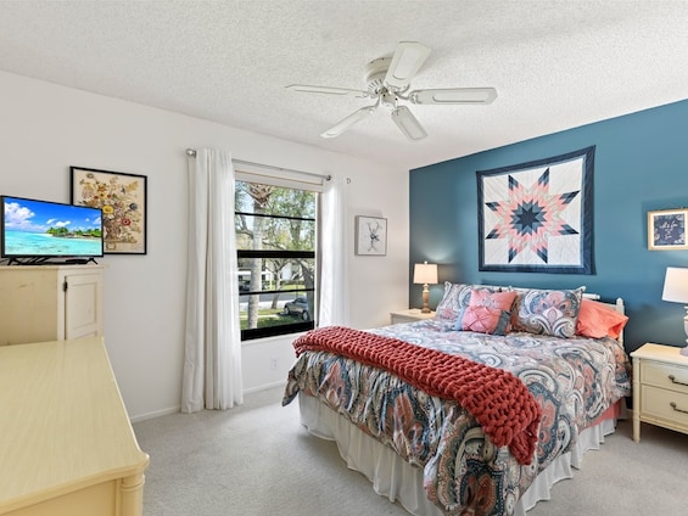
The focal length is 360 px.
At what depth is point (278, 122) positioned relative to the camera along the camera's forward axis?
321 centimetres

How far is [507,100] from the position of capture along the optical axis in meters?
2.68

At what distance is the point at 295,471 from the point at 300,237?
2357 millimetres

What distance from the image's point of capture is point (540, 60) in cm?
213

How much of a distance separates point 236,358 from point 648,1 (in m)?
3.60

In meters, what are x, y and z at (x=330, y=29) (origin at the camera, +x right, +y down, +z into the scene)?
(-0.07, -1.20, 1.88)

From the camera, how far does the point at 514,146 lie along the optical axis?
3672 millimetres

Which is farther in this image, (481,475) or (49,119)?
(49,119)

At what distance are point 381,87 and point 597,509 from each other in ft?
8.56

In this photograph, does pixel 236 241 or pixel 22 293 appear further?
pixel 236 241

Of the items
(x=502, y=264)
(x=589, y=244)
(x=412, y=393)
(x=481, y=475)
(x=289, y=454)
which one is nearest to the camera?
(x=481, y=475)

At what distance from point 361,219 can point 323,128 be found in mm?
1275

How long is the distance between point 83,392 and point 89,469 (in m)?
0.55

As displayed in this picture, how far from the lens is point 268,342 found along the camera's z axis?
3.68m

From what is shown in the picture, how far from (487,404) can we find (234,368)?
2.39m

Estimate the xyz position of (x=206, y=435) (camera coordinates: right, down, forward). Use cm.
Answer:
(-101, 130, 267)

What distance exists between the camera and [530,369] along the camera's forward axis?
1.95m

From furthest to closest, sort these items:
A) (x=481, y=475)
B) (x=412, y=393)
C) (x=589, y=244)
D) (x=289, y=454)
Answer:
1. (x=589, y=244)
2. (x=289, y=454)
3. (x=412, y=393)
4. (x=481, y=475)

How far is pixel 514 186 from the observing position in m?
3.65

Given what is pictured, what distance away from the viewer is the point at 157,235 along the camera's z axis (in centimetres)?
301

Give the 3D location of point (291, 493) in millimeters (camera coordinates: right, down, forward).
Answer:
(-286, 1301, 1988)

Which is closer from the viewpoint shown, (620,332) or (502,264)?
(620,332)

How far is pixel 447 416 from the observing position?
63.3 inches
